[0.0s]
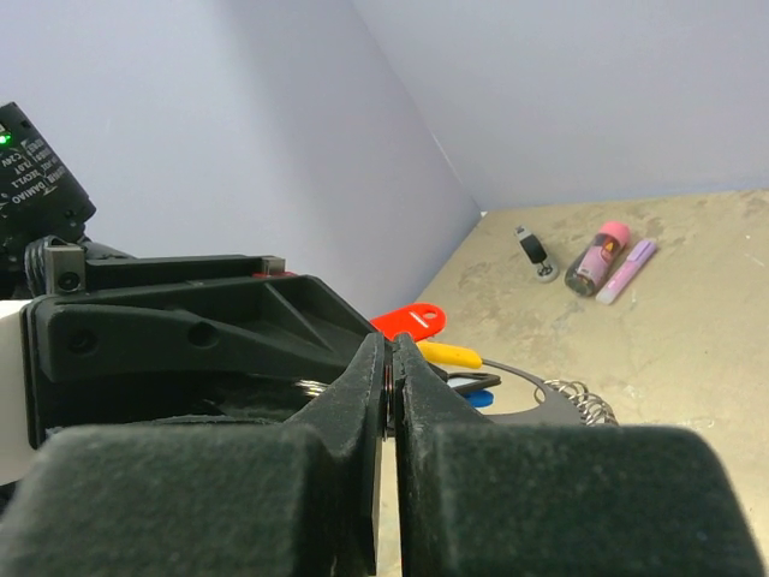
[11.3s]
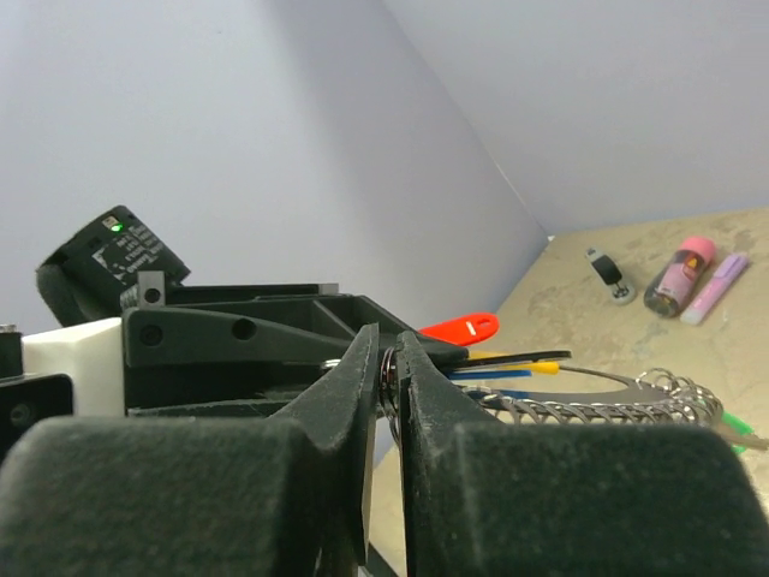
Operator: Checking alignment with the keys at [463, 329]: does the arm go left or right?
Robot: Right.
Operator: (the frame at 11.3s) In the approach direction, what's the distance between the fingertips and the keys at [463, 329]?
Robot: 28 millimetres.
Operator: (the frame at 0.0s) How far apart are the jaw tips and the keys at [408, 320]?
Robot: 43 millimetres.
